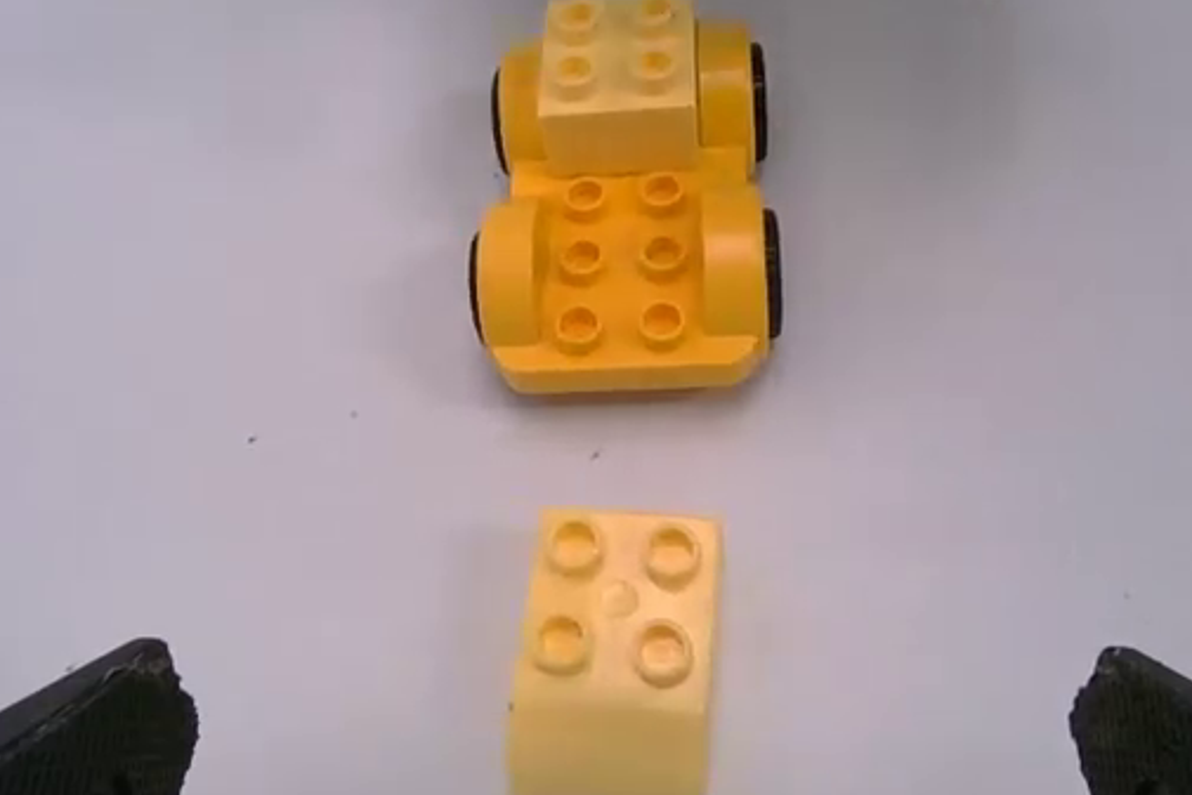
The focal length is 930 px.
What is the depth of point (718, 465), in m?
0.185
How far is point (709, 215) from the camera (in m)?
0.176
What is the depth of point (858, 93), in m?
0.229
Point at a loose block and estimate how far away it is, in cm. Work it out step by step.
Position in the image: (614, 720)
Endpoints: (518, 662), (711, 674)
Size in the image = sqrt((711 - 518)^2 + (674 - 662)^2) = 193 px
Physical size: about 3.1 cm
Distance from the camera = focal length * physical size / size in the image = 930 * 3.1 / 193 = 14.9 cm
